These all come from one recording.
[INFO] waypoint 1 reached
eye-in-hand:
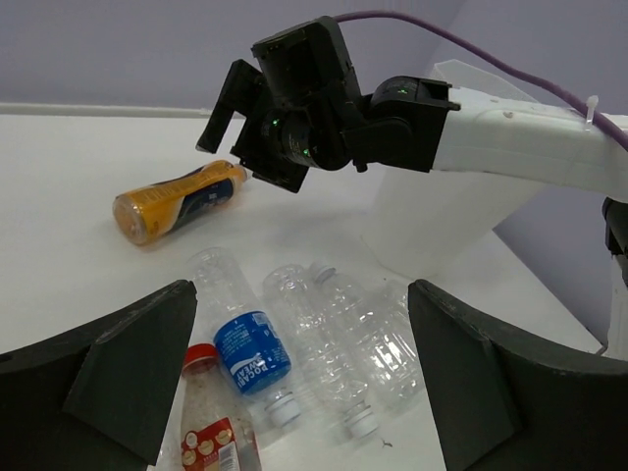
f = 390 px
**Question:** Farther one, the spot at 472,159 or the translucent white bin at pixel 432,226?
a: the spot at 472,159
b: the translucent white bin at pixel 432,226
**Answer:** b

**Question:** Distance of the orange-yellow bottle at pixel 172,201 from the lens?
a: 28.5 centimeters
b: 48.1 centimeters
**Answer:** b

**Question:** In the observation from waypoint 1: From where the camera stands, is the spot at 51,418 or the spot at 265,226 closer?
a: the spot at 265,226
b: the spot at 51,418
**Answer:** b

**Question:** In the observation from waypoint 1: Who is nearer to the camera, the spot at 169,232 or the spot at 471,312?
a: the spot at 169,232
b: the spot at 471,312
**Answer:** b

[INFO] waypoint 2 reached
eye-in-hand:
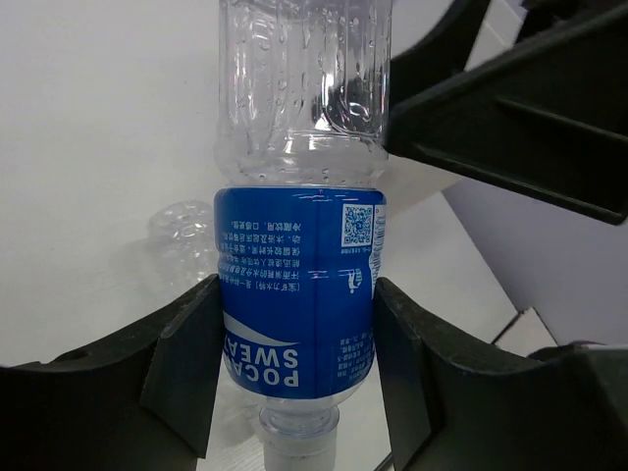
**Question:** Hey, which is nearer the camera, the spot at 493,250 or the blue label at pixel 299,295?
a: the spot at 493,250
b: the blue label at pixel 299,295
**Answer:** b

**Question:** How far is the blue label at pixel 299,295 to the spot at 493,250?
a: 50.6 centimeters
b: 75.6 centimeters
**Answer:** b

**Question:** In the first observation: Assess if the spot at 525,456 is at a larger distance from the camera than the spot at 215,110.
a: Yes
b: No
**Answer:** b

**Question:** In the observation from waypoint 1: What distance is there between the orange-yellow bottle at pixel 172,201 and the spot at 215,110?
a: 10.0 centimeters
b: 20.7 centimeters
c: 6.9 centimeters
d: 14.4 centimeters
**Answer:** d

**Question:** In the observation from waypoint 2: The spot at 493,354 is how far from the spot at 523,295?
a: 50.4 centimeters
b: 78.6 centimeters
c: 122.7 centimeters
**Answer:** b

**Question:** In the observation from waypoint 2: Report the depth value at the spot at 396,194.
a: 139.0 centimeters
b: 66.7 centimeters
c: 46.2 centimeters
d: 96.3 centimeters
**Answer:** c

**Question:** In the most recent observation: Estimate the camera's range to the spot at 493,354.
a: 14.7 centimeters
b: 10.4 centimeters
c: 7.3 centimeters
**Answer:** c

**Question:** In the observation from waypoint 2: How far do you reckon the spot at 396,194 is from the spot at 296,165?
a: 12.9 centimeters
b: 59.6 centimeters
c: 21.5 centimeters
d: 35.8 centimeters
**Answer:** d

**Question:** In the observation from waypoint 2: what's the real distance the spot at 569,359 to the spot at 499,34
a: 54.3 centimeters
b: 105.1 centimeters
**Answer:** a

